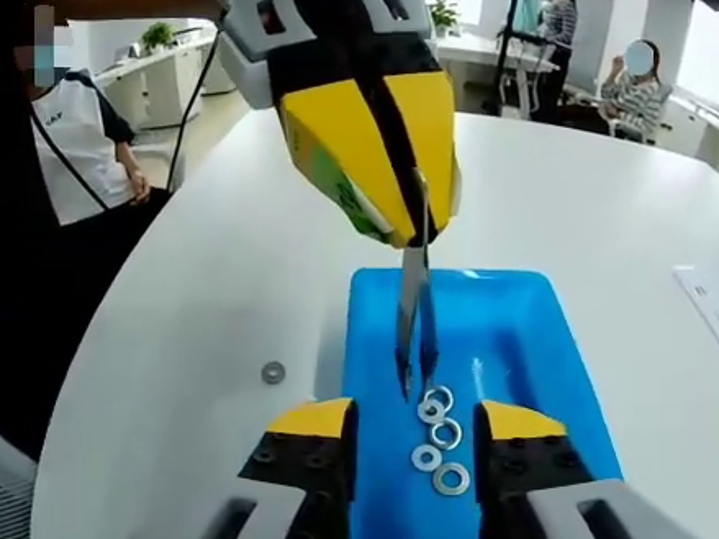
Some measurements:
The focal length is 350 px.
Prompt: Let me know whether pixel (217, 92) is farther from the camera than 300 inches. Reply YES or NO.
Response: NO.

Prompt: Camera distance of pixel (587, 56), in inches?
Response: 110.5 inches.

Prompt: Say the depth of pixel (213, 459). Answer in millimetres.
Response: 167 millimetres.

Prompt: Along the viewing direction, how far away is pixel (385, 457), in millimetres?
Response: 168 millimetres.

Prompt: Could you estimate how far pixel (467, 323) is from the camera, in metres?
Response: 0.224 metres.

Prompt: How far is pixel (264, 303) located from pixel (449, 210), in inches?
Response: 7.8 inches.

